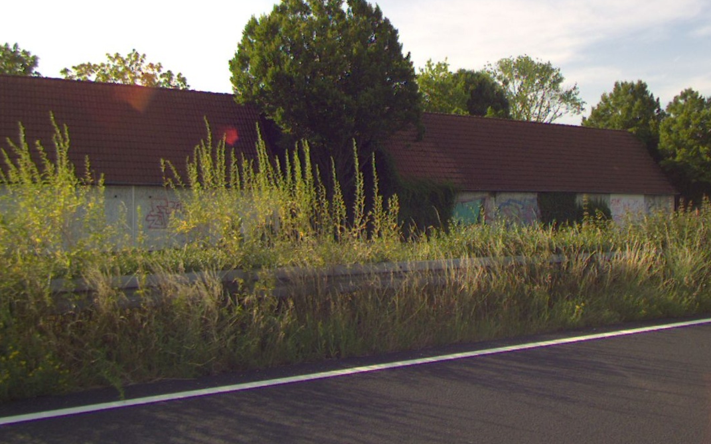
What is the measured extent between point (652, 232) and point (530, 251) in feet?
8.48

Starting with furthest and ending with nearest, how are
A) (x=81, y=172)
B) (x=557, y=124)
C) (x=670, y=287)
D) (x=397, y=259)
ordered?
(x=557, y=124)
(x=81, y=172)
(x=670, y=287)
(x=397, y=259)

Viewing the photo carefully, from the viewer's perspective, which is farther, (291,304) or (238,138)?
(238,138)

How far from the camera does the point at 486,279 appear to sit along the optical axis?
316 inches

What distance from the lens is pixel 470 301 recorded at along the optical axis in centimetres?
773

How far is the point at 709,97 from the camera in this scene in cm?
4257

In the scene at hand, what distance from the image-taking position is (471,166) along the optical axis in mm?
33390

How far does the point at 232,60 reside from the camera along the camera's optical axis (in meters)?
26.4

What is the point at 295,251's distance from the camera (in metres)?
6.88

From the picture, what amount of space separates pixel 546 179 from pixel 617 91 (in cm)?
1441

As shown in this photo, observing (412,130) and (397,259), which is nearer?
(397,259)

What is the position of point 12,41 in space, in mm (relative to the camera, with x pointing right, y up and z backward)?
(-17620, 8887, -32508)

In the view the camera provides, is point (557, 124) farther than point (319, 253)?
Yes

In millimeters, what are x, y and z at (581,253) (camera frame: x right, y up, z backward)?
(3177, -419, -9384)

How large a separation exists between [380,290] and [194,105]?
867 inches

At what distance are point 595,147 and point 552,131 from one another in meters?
3.08

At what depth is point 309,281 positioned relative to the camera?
7017 millimetres

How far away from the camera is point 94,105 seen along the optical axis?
2514cm

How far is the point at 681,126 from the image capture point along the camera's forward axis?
4049 centimetres

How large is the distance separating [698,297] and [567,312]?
2733 mm

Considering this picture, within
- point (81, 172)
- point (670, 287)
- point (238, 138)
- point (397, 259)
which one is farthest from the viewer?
point (238, 138)

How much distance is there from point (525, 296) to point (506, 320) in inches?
24.9

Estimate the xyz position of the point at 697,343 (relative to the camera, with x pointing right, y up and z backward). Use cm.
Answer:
(343, -117, -678)
